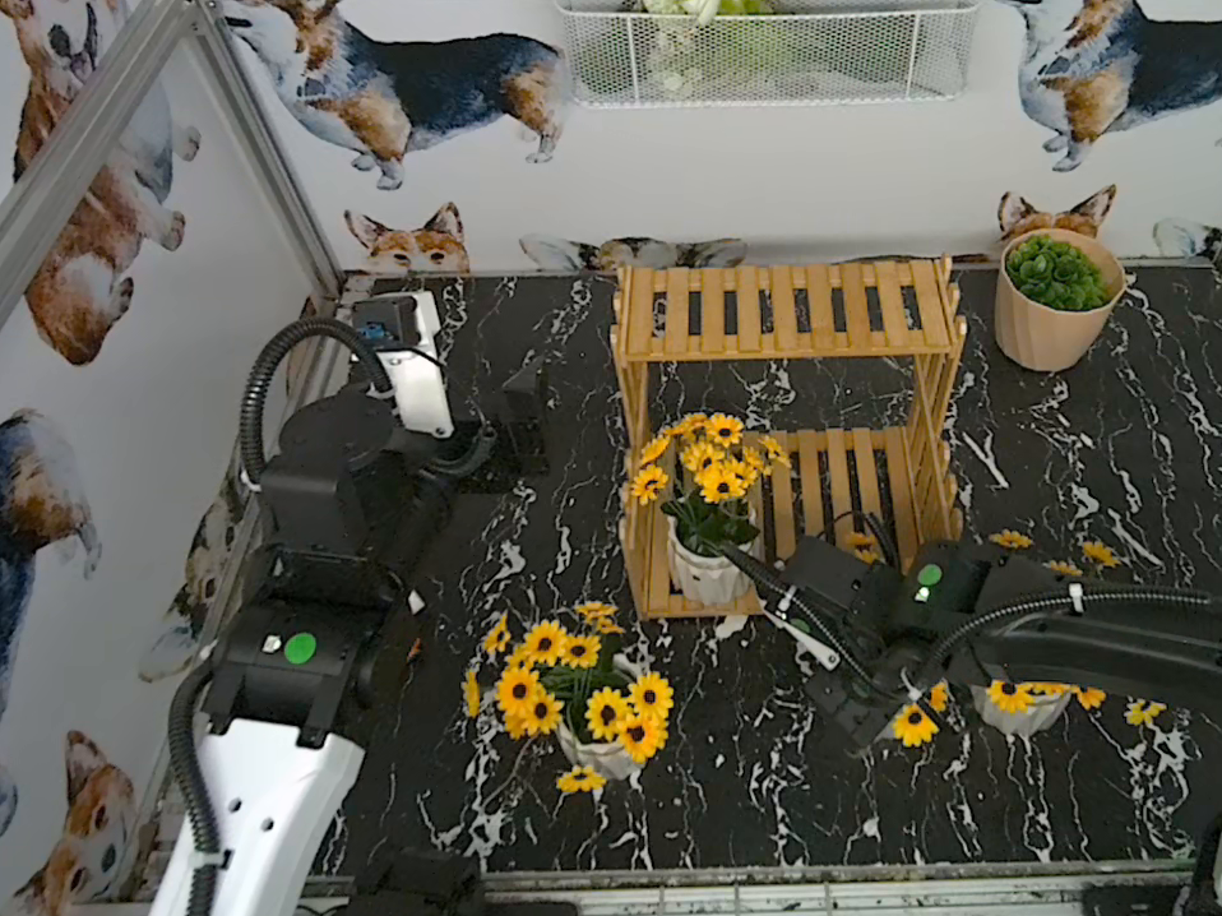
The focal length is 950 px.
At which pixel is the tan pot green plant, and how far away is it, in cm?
(1056, 290), 106.4 cm
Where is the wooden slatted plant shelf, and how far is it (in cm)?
(911, 311), 82.1 cm
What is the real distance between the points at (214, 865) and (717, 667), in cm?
53.2
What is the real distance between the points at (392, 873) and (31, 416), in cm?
44.3
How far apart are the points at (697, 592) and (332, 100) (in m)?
0.681
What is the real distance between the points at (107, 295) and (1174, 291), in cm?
117.6
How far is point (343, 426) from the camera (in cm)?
50.0
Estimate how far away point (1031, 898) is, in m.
0.792
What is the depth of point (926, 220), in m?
1.228
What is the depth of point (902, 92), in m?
0.931
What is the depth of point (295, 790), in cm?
44.2
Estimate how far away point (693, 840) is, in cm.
81.2
